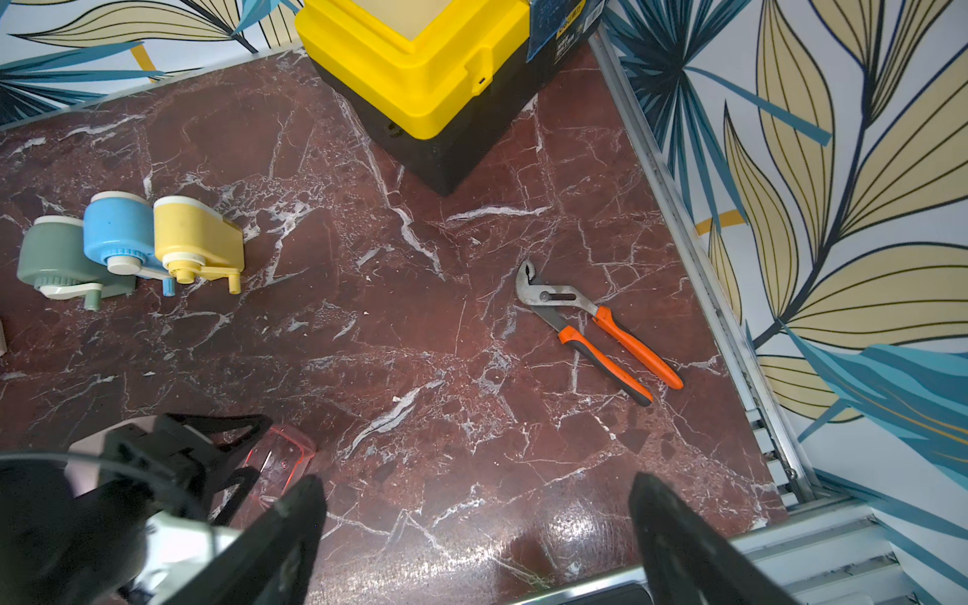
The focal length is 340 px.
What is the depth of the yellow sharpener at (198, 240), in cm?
35.7
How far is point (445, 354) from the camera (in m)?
0.39
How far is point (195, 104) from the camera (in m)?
0.50
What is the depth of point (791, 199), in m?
0.31
